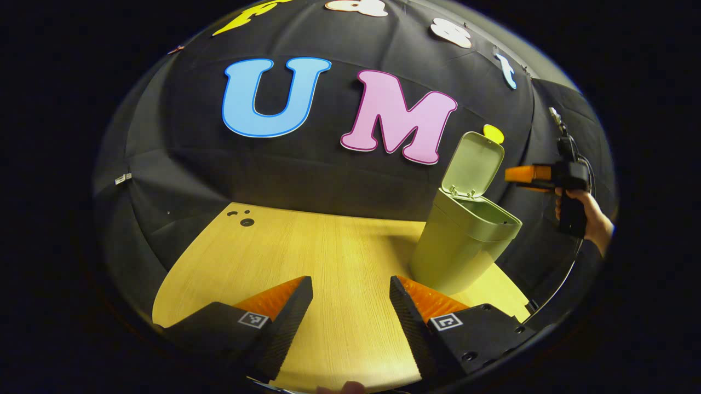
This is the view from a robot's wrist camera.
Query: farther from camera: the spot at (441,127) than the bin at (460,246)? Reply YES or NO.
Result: YES
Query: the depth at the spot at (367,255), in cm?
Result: 50.5 centimetres
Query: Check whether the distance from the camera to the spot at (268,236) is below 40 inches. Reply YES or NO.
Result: YES
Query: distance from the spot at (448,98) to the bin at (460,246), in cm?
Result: 52.3 centimetres
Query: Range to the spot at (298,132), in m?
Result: 0.459 metres
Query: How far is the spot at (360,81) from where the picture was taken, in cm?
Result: 38.5 centimetres
